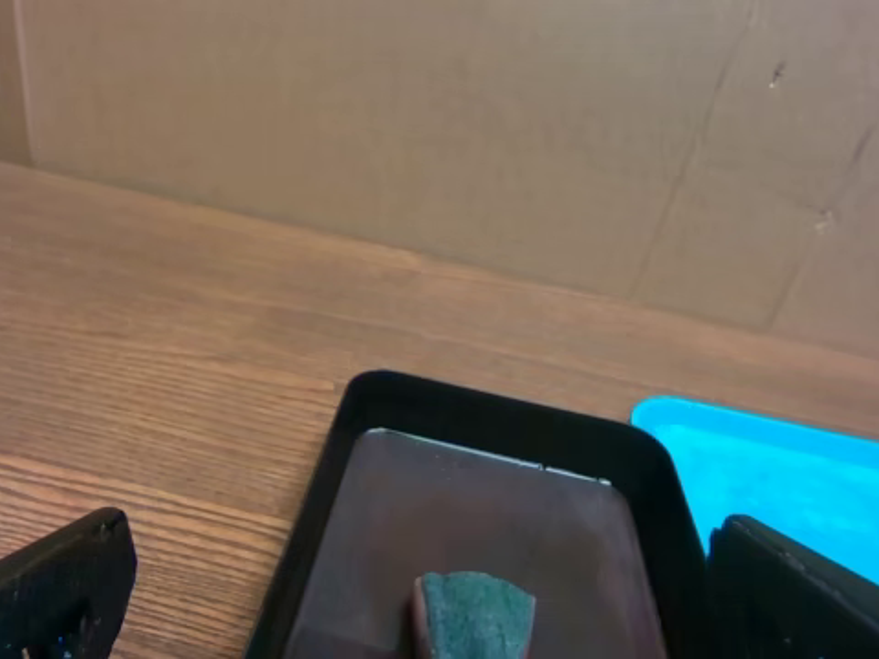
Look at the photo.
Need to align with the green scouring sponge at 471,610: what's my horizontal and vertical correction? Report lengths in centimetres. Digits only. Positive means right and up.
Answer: 2, -14
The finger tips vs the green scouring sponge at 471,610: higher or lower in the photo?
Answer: higher
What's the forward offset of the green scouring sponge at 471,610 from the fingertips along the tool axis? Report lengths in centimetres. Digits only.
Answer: 10
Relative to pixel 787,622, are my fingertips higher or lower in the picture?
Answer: higher
